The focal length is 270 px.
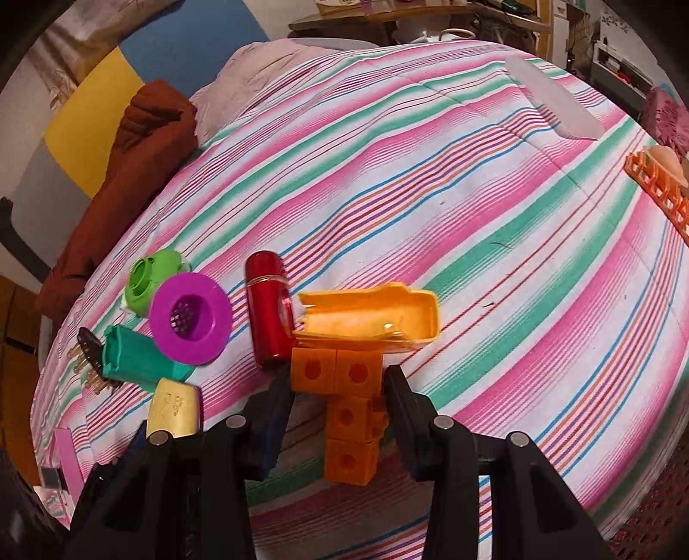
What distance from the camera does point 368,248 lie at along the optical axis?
0.512 ft

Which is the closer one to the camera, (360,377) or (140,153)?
(360,377)

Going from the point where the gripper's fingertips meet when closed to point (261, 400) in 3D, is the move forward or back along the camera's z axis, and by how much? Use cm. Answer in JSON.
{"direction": "back", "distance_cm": 4.0}

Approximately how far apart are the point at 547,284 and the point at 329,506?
0.553 ft

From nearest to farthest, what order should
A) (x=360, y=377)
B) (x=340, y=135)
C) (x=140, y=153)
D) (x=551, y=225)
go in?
(x=360, y=377), (x=551, y=225), (x=340, y=135), (x=140, y=153)

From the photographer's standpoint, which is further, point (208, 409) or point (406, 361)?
point (208, 409)

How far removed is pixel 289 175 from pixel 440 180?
0.12 m

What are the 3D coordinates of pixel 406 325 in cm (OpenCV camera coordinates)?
(3.1, 1.2, 11.9)

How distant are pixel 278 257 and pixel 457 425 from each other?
13.2 centimetres

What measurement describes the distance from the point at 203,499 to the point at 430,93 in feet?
1.08

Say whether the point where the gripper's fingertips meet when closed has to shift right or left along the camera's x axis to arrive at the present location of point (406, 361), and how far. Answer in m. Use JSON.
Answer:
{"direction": "right", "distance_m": 0.032}

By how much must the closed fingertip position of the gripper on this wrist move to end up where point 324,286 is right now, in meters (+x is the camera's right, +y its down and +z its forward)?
(-0.010, -0.045, 0.027)

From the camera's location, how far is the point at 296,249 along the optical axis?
172mm

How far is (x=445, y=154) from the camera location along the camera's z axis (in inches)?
6.52

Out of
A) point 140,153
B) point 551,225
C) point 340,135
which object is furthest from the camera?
point 140,153

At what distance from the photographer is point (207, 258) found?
0.20 m

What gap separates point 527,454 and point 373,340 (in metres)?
0.08

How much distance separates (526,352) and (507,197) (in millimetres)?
101

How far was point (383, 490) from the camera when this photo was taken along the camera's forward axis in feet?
0.34

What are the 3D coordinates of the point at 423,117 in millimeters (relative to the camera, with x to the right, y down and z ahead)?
(76, -163, 186)

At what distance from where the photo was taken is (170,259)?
173 millimetres

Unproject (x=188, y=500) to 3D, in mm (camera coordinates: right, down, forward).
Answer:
(-47, 62, 54)

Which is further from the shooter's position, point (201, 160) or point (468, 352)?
point (201, 160)

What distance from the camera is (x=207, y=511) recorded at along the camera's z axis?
0.04 m

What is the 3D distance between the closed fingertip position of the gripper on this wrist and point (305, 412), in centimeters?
3.0

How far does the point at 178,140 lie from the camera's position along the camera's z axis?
8.83 inches

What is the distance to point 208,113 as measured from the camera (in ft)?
1.24
